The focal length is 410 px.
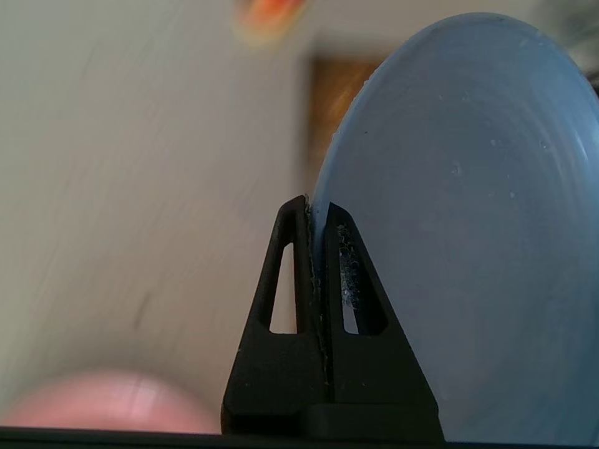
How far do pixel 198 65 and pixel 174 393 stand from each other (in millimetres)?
258

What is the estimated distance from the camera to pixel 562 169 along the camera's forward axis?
22.8cm

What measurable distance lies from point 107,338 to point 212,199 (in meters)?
0.130

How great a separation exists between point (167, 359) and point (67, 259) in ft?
0.346

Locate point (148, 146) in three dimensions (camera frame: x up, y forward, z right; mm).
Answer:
(61, 313, -118)

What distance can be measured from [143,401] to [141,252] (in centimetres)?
10.9

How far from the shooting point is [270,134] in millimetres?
332

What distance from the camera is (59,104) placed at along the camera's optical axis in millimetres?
304

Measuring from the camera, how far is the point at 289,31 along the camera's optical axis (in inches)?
13.66

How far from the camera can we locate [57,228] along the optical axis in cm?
29.1

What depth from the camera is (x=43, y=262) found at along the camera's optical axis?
0.287 m

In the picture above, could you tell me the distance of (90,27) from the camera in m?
0.316

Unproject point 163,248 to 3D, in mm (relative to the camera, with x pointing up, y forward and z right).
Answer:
(-18, 305, -104)

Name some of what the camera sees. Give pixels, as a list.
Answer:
- grey-blue plate (493, 249)

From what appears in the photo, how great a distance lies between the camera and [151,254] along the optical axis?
0.995ft
